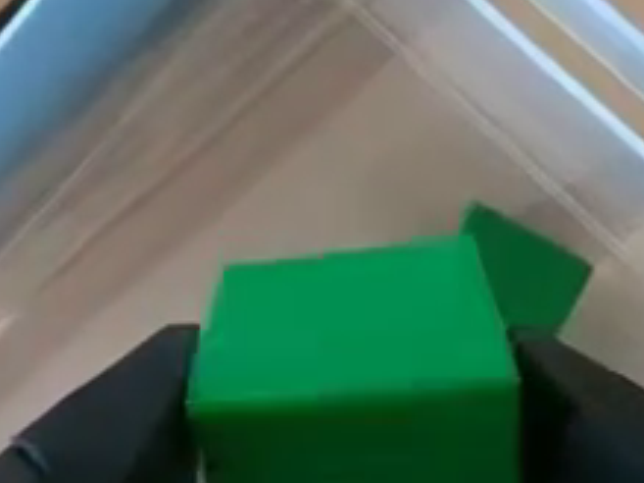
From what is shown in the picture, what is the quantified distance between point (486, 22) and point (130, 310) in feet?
0.316

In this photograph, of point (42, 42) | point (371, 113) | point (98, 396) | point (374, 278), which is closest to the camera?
point (98, 396)

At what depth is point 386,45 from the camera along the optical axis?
0.647 ft

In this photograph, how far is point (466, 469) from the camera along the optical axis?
0.296ft

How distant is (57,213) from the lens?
20.7cm

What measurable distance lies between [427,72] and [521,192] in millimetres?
31

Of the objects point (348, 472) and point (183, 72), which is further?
point (183, 72)

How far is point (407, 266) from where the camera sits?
4.28 inches

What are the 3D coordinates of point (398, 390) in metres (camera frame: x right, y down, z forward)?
(0.007, 0.013, 0.087)

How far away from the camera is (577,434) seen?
0.087 meters

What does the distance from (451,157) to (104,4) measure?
75 mm

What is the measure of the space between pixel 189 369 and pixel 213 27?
0.123 metres

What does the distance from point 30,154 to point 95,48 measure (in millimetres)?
29

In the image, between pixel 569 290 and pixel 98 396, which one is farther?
pixel 569 290

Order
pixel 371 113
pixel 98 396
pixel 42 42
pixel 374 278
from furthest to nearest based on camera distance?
pixel 371 113, pixel 42 42, pixel 374 278, pixel 98 396

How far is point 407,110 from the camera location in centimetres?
19.7

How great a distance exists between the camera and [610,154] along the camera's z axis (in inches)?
7.59

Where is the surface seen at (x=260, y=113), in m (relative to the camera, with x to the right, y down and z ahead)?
(-0.013, -0.027, 0.201)

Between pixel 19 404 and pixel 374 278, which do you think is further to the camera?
pixel 19 404

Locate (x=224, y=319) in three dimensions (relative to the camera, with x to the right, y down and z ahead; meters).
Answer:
(-0.010, 0.008, 0.102)

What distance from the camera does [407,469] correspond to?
90mm

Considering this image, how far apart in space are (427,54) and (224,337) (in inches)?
4.49

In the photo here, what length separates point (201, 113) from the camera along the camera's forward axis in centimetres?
20.2
